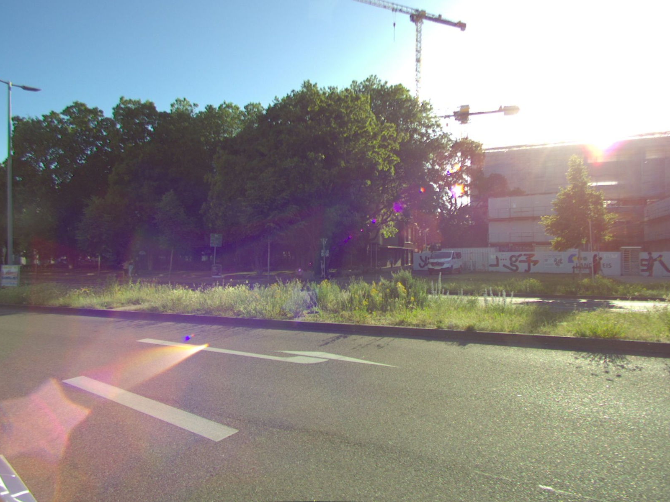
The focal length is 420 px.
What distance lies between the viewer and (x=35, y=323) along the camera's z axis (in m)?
9.91

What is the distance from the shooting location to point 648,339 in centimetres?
600

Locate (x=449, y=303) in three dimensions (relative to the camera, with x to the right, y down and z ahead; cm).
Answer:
(258, 115, 961)

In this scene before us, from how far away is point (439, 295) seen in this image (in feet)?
35.4

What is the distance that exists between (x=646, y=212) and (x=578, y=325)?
7140 centimetres

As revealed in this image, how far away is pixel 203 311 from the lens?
10.1 meters

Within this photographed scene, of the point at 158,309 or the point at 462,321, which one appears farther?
the point at 158,309

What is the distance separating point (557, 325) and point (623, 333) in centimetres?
114

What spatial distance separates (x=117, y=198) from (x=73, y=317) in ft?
114

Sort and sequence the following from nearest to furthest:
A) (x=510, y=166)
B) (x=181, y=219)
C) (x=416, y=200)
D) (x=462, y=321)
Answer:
(x=462, y=321) < (x=181, y=219) < (x=416, y=200) < (x=510, y=166)

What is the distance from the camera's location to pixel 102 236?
36.5 metres

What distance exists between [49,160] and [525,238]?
5525 cm

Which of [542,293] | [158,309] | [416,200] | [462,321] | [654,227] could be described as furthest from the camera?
[654,227]

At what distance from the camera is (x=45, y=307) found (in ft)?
40.0

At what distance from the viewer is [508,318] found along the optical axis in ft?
27.3

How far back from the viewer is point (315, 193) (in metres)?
30.9

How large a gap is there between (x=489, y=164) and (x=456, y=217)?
28.3 m

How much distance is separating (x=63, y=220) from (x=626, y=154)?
8128cm

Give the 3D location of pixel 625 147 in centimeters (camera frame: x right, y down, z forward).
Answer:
(4680, -1630, 6933)

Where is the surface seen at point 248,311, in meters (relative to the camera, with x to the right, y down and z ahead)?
(-2.03, 1.37, 9.68)

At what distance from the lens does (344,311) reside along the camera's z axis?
9.95m

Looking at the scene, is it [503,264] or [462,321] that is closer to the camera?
[462,321]

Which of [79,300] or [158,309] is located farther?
[79,300]
